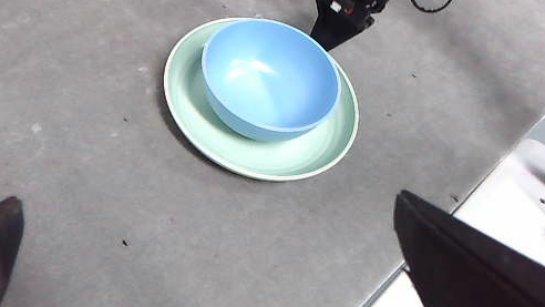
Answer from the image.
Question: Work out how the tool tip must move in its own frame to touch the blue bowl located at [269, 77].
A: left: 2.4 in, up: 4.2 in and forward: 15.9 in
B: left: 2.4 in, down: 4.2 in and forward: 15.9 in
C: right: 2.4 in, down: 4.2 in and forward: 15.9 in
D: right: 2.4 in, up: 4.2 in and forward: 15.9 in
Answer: C

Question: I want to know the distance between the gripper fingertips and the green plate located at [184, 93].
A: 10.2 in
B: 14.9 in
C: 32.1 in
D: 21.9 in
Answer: B

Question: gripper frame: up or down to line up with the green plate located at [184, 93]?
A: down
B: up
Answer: A

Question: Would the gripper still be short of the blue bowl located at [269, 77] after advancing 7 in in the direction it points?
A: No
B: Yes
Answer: B

